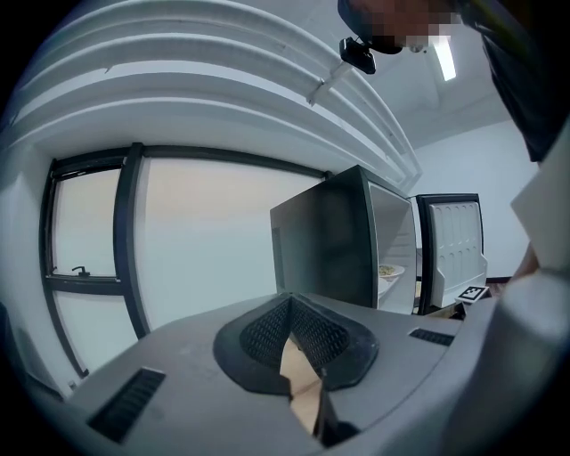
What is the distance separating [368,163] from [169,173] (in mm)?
1979

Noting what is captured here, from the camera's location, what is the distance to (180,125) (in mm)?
531

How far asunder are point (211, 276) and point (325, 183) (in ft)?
2.78

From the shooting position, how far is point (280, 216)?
0.41m

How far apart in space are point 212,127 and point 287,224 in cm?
77.3

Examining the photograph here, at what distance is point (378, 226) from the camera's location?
0.49 m

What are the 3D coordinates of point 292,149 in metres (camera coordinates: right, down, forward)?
(0.047, -0.611, 0.958)

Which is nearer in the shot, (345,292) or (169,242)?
(345,292)

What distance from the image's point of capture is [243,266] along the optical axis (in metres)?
0.86

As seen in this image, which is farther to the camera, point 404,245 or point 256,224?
point 256,224

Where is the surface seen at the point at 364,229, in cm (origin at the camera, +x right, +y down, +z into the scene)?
(11.5, 0.2, 18.3)

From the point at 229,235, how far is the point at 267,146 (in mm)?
692

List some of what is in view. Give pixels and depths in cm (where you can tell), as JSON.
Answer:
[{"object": "open door", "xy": [452, 246]}, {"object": "fridge", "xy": [329, 240], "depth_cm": 24.1}]

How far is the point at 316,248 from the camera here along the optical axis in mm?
273

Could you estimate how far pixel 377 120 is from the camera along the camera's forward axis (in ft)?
2.79

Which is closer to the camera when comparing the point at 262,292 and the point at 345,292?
the point at 345,292

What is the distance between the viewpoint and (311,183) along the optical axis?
1.28 meters

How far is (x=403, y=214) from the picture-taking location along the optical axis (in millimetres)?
406
